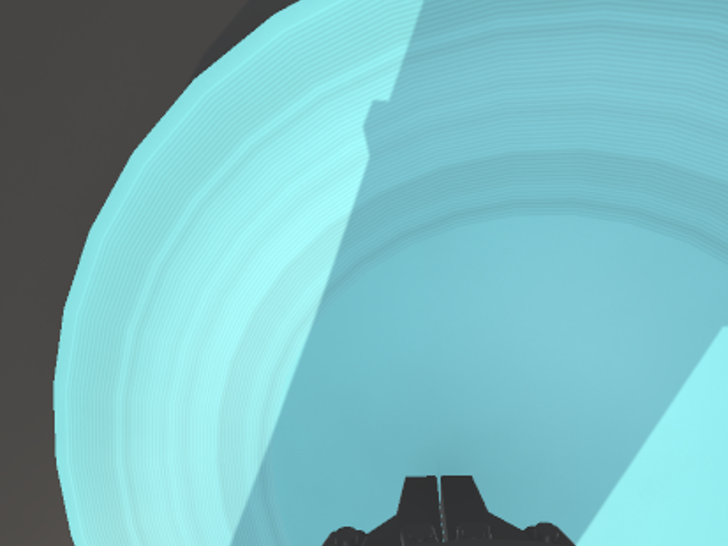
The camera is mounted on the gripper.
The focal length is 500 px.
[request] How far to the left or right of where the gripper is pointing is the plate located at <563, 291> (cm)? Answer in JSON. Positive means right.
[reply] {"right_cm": 2.9}
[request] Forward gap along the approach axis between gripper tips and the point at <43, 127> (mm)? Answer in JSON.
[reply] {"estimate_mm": 28}
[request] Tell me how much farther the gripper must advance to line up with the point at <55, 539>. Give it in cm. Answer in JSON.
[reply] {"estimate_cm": 3.5}
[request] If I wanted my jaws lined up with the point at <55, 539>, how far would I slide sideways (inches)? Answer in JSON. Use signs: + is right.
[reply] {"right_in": -4.9}
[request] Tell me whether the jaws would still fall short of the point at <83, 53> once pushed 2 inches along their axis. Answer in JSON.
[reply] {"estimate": false}
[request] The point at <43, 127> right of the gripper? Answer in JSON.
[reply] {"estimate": false}
